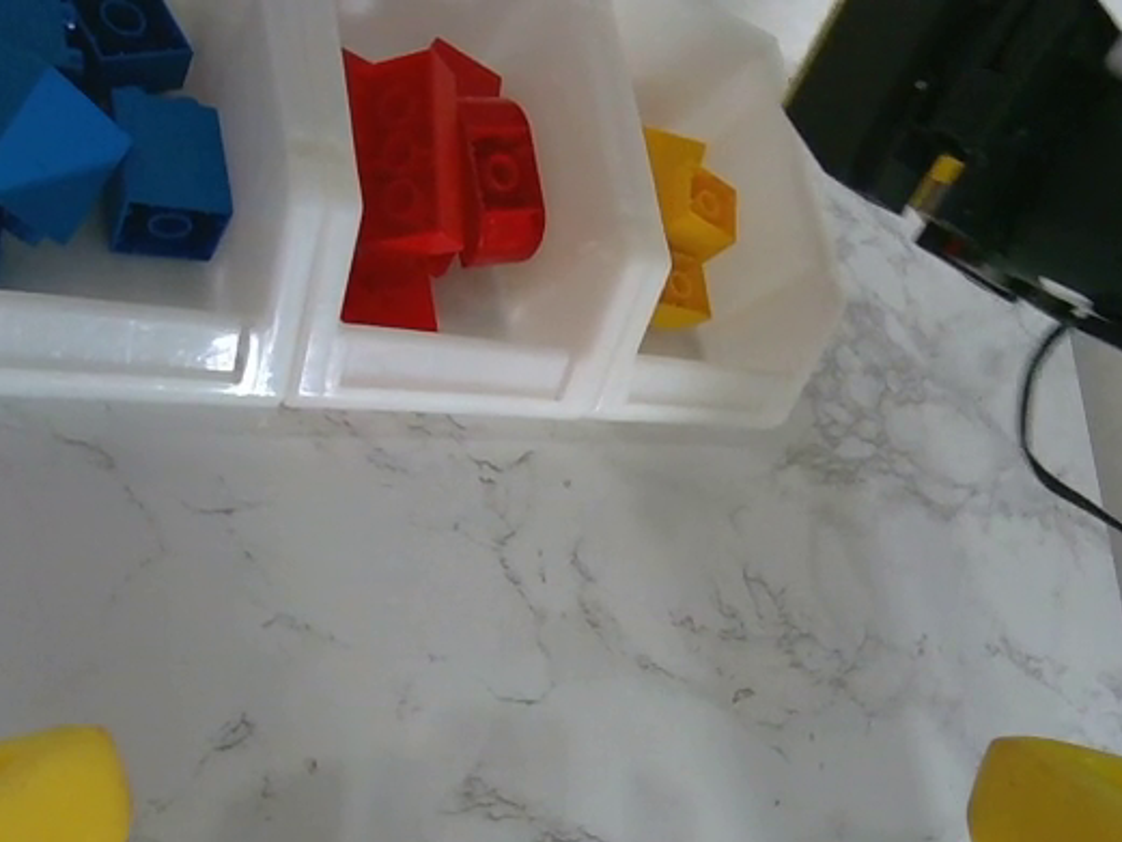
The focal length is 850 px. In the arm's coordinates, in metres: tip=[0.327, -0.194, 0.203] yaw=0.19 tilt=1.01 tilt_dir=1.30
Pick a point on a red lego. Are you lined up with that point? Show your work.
Red lego: pixel (507, 216)
Where the gripper would land if lowered straight down: (165, 794)
Error right in the picture ≈ 0.078 m
Error up in the picture ≈ 0.208 m
Picture right, in the arm's axes = (cos(yaw), sin(yaw)) = (cos(0.19), sin(0.19)) = (0.982, 0.189)
Picture up, in the arm's axes = (-sin(yaw), cos(yaw)) = (-0.189, 0.982)
Move = error right × picture right + error up × picture up = 0.078 × (0.982, 0.189) + 0.208 × (-0.189, 0.982) = (0.037, 0.219) m
Goal = tip + move = (0.327, -0.194) + (0.037, 0.219) = (0.364, 0.025) m
Distance to move = √(0.037² + 0.219²) = 0.222 m
Lined up (within 0.02 m)? 0.222 ≥ 0.02, so no
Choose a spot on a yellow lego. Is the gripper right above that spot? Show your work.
Yellow lego: pixel (683, 306)
Where the gripper would land if lowered straight down: (165, 794)
Error right in the picture ≈ 0.188 m
Error up in the picture ≈ 0.221 m
Picture right, in the arm's axes = (cos(yaw), sin(yaw)) = (cos(0.19), sin(0.19)) = (0.982, 0.189)
Picture up, in the arm's axes = (-sin(yaw), cos(yaw)) = (-0.189, 0.982)
Move = error right × picture right + error up × picture up = 0.188 × (0.982, 0.189) + 0.221 × (-0.189, 0.982) = (0.143, 0.253) m
Goal = tip + move = (0.327, -0.194) + (0.143, 0.253) = (0.470, 0.059) m
Distance to move = √(0.143² + 0.253²) = 0.291 m
Lined up (within 0.02 m)? 0.291 ≥ 0.02, so no
